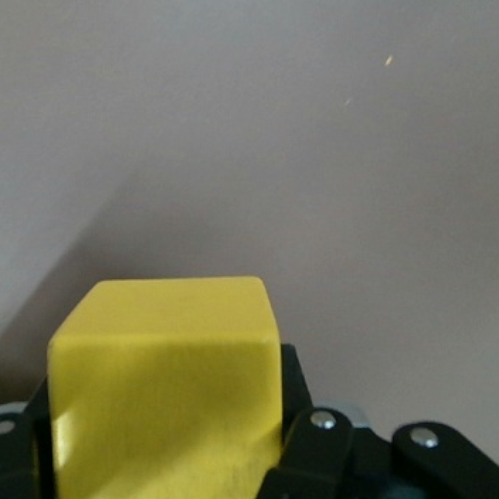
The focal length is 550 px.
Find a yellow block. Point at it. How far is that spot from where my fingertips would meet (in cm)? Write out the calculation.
Where the fingertips would meet: at (178, 370), depth ≈ 16.4 cm
Yellow block: at (165, 366), depth ≈ 11.0 cm
Forward = object depth - fingertip depth = 11.0 - 16.4 = -5.4 cm
Right of the fingertips ≈ 0.1 cm
Down from the fingertips ≈ -2.0 cm
Straight-line distance = sqrt(forward^2 + right^2 + down^2) = sqrt((-5.4)^2 + 0.1^2 + (-2.0)^2) = 5.8 cm
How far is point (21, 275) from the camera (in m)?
0.457
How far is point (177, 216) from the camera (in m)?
0.456
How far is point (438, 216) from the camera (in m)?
0.468
